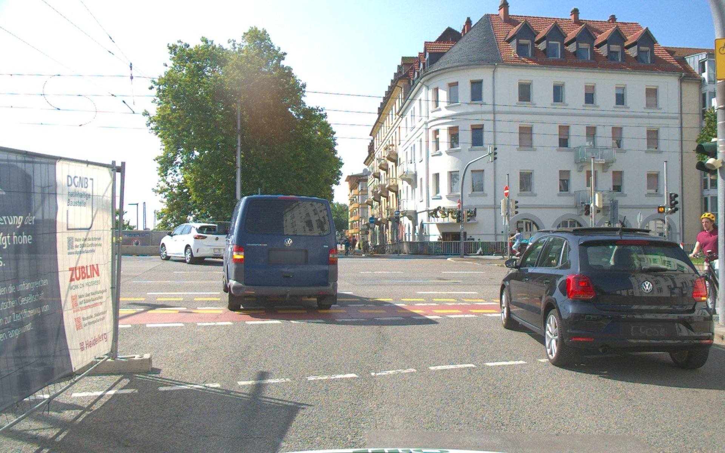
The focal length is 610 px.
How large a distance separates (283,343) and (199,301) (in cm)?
468

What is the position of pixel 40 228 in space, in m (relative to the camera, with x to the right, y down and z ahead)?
(-2.52, 0.04, 4.69)

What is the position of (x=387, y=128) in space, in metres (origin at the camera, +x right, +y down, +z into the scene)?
(2.48, -11.62, 78.91)

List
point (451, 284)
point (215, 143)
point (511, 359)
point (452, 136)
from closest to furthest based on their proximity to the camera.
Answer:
point (511, 359), point (451, 284), point (215, 143), point (452, 136)

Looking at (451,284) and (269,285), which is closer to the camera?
(269,285)

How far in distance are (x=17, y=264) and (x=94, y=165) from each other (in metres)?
1.50

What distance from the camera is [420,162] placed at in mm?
54675

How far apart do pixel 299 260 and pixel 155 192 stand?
41165 millimetres

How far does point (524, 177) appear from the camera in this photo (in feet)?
159

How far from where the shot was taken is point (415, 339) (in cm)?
808

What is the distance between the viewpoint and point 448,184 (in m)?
49.2

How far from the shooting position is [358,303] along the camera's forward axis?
11.9 m

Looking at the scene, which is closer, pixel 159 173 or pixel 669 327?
pixel 669 327

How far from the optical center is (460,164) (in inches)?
1906

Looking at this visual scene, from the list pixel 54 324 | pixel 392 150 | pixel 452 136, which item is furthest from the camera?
pixel 392 150

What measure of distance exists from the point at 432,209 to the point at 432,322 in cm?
4122

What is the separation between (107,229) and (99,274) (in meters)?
0.42

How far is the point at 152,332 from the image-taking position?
8.20 metres

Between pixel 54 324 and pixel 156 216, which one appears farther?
pixel 156 216

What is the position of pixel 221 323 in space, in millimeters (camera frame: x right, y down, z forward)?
(-2195, 1431, 9079)

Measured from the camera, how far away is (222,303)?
11533mm

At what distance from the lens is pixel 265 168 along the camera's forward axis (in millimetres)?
46911

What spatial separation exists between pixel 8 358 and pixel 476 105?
4632 centimetres
